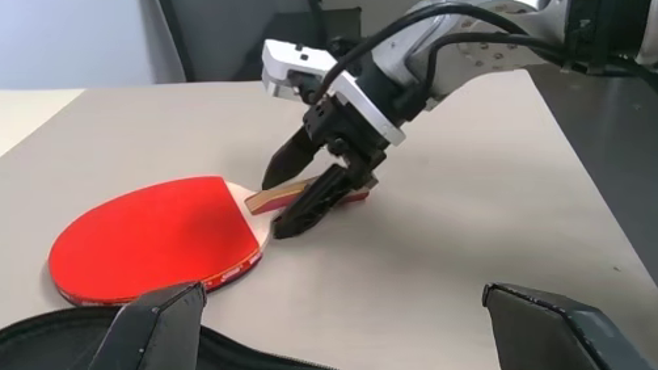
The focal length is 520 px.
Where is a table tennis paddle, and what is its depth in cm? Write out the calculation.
Pixel: (201, 227)
Opposite edges: (48, 257), (270, 223)
Size in pixels = √((270 − 48)² + (257 − 223)²) = 225 px
Physical size ≈ 16.3 cm
Distance = focal length × physical size / size in pixels = 520 × 16.3 / 225 = 37.7 cm
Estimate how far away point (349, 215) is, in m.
0.400
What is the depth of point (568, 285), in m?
0.326
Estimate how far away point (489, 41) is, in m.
0.284
